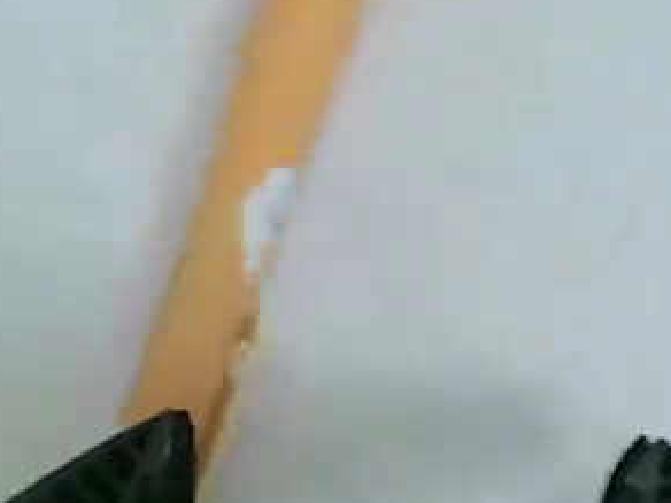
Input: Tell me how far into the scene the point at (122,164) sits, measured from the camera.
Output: Roughly 142 millimetres.
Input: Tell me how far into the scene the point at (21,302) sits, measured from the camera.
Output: Roughly 145 millimetres.
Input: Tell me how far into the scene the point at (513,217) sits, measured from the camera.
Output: Roughly 146 millimetres.
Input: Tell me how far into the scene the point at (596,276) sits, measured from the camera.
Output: Roughly 149 millimetres.
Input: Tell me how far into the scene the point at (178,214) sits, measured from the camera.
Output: Roughly 145 millimetres.
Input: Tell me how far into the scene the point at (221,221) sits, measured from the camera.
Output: Roughly 140 millimetres.
